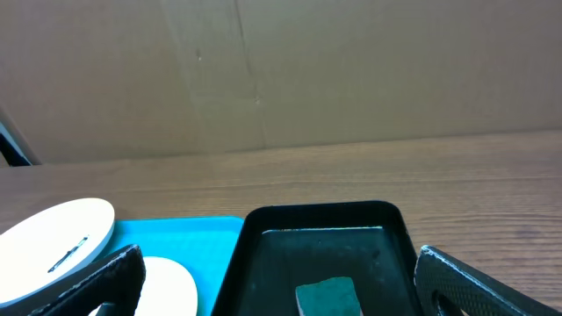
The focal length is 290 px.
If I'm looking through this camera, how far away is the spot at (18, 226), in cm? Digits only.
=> 43.9
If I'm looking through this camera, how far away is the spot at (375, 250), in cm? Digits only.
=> 32.9
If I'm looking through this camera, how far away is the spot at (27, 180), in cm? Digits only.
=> 71.8
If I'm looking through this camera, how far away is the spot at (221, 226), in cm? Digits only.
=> 40.9
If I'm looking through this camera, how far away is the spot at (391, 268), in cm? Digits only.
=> 30.3
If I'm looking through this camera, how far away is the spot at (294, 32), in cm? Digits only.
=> 52.9
